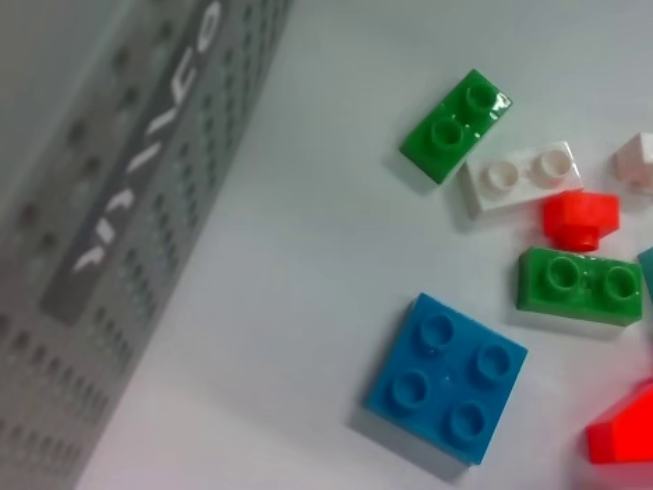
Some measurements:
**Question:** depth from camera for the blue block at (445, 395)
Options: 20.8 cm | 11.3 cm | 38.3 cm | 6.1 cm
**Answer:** 20.8 cm

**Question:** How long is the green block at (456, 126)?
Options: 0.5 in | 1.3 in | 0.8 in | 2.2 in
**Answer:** 1.3 in

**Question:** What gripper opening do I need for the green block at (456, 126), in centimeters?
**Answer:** 1.6 cm

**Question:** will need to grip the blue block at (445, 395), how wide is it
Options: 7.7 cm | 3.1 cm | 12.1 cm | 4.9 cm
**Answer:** 3.1 cm

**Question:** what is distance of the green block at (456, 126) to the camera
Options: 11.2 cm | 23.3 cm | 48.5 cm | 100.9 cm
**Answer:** 23.3 cm

